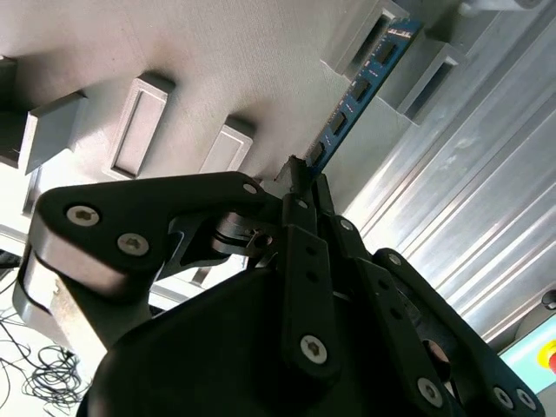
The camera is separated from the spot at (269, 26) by 0.164 m.
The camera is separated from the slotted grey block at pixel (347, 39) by 0.155 m.
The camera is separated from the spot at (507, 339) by 0.283 m.
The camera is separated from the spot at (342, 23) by 0.164 m.
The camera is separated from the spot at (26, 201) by 0.213 m.
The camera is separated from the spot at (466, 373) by 0.090 m.
